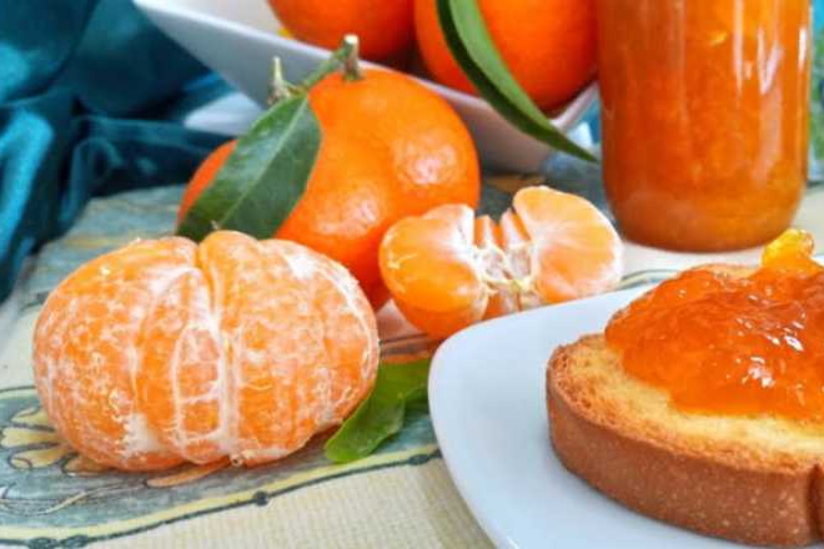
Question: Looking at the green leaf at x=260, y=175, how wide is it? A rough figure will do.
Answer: approximately 0.02m

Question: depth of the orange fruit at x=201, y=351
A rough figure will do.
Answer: approximately 0.36m

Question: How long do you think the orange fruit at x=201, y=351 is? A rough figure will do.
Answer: approximately 0.07m

